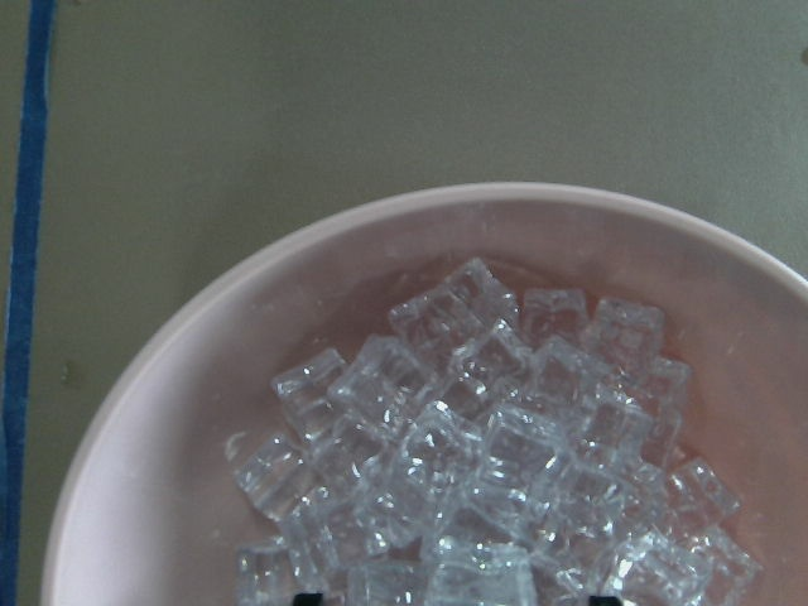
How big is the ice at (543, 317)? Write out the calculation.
Physical span ≈ 2.0 cm
Edges: (520, 317), (587, 317)
Span in the image = 587 - 520 = 67 px
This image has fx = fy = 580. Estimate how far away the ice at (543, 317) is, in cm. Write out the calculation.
Distance from the camera = focal length * physical span / span in the image = 580 * 2.0 / 67 = 17.3 cm
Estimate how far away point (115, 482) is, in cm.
13.6
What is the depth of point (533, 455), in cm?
17.6
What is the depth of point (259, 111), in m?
0.210
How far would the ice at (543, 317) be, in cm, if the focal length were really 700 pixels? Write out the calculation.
Distance from the camera = focal length * physical span / span in the image = 700 * 2.0 / 67 = 20.9 cm
